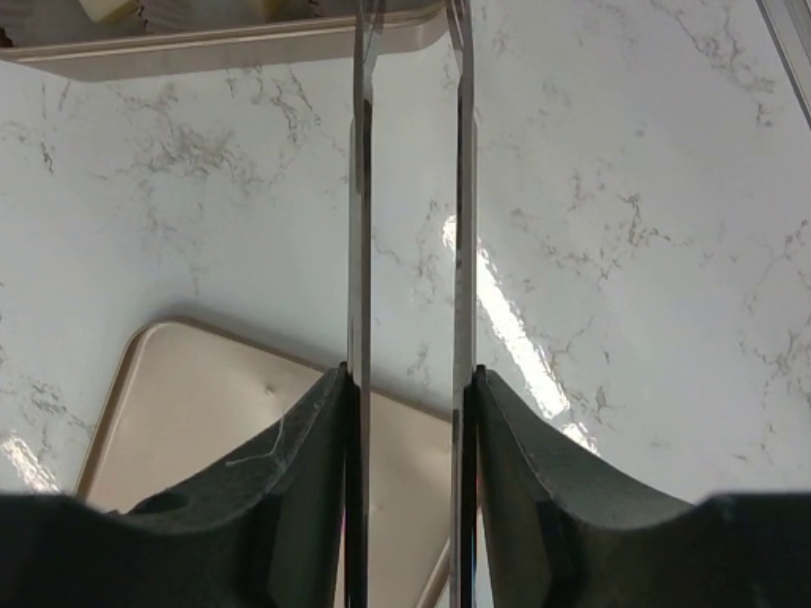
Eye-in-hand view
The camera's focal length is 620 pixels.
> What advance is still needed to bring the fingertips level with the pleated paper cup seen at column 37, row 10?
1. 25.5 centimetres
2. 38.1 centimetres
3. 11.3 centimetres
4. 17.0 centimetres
4.
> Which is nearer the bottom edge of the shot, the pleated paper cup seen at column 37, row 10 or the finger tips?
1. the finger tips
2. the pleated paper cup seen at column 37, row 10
1.
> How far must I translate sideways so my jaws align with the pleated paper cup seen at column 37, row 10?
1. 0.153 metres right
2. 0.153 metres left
2.
